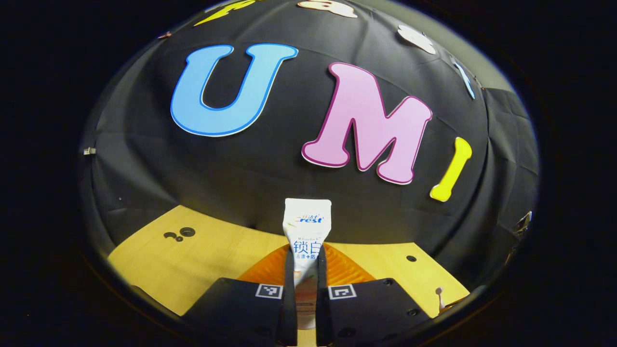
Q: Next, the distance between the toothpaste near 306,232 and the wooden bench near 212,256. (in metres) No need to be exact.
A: around 0.36 m
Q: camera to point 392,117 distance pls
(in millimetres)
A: around 326 mm
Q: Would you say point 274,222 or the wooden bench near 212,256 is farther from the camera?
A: point 274,222
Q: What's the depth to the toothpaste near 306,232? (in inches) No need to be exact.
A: around 5 in
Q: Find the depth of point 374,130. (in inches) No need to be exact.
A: around 13 in
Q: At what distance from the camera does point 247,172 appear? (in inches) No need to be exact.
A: around 15 in
